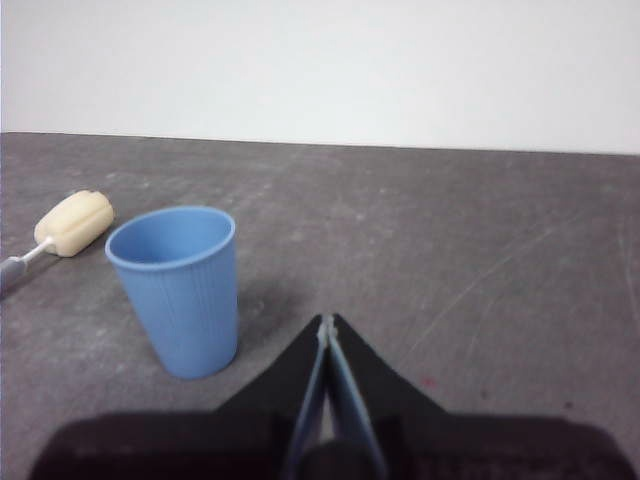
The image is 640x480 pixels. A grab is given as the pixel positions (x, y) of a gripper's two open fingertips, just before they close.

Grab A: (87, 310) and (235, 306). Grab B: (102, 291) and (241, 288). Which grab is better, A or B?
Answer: B

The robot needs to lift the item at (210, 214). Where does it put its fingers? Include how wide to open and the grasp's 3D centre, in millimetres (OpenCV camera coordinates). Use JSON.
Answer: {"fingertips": [[109, 288], [246, 255]], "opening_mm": 90, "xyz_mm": [-99, 22, 306]}

